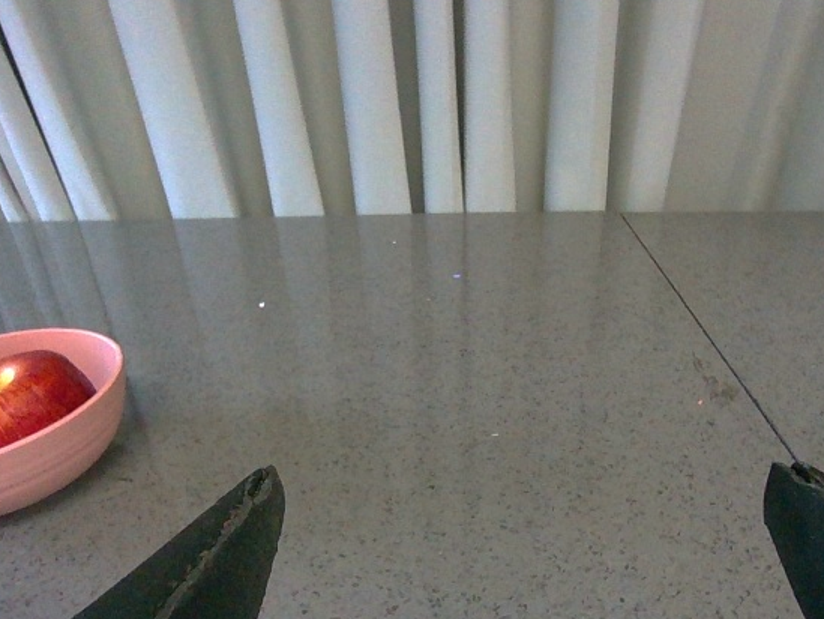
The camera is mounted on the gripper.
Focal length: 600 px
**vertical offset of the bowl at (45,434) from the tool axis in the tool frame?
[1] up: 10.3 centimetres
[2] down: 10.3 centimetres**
[2] down: 10.3 centimetres

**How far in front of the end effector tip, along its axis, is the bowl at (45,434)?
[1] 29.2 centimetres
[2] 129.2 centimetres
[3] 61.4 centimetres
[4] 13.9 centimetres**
[4] 13.9 centimetres

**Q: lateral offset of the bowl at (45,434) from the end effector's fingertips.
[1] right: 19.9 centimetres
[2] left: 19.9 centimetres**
[2] left: 19.9 centimetres

